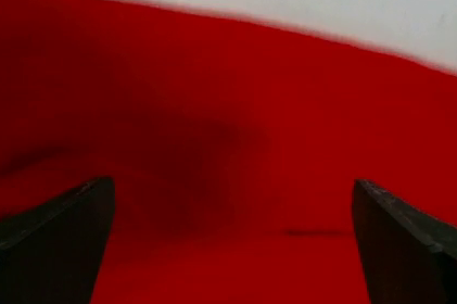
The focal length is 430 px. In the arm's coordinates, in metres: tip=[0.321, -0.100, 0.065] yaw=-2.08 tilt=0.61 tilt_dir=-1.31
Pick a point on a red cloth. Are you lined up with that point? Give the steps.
Red cloth: pixel (233, 129)
Where the gripper would land if it went straight down: (179, 125)
Error right in the image: about 0.026 m
Error up in the image: about -0.007 m
Image right, in the arm's axes = (cos(yaw), sin(yaw)) = (cos(-2.08), sin(-2.08)) = (-0.487, -0.873)
Image up, in the arm's axes = (-sin(yaw), cos(yaw)) = (0.873, -0.487)
Move = error right * image right + error up * image up = 0.026 * (-0.487, -0.873) + (-0.007) * (0.873, -0.487) = (-0.019, -0.019) m
Goal = tip + move = (0.321, -0.100) + (-0.019, -0.019) = (0.302, -0.119) m
Distance to move = sqrt((-0.019)^2 + (-0.019)^2) = 0.027 m
Lined up (within 0.02 m)? 0.027 >= 0.02, so no
